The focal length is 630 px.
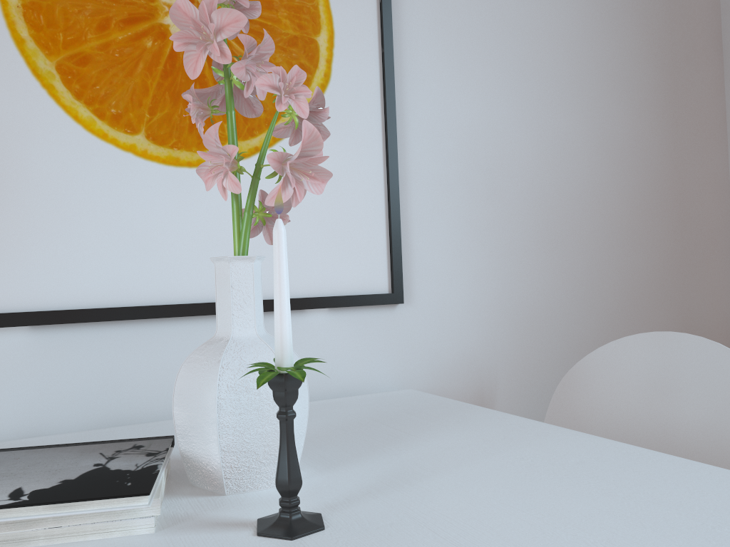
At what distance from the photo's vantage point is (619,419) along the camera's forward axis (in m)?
1.13

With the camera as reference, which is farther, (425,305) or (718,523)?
(425,305)

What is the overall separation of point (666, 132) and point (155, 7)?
4.11ft

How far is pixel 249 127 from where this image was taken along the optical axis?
1100 millimetres

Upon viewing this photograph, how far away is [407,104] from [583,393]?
2.15 ft

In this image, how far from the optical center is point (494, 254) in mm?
1338

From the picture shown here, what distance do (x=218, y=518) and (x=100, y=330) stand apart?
516mm

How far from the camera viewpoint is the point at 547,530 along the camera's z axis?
513 mm

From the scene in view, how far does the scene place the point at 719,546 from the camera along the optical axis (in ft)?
1.55

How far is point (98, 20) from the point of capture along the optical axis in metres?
1.00

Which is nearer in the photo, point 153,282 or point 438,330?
point 153,282

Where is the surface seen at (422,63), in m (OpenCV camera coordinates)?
(0.15, -0.41, 1.28)

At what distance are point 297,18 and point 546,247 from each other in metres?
0.72

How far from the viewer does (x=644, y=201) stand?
1550 millimetres

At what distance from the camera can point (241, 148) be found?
1091 millimetres

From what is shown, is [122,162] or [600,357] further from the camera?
[600,357]

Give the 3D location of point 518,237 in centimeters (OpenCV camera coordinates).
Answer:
(37, -6, 137)

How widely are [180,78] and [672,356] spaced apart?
96cm

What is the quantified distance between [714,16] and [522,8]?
0.68 m

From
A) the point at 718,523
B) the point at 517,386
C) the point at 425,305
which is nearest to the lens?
the point at 718,523

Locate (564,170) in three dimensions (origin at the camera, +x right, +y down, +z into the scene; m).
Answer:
(0.50, -0.22, 1.44)

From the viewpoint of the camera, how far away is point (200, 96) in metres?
0.77

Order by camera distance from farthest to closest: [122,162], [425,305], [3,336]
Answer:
[425,305]
[122,162]
[3,336]
